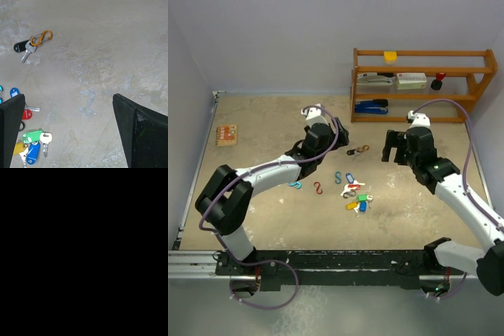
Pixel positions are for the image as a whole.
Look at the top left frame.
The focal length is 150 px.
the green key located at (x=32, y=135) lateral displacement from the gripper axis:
Left by 7.9 centimeters.
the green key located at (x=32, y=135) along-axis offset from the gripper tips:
2.8 centimeters.
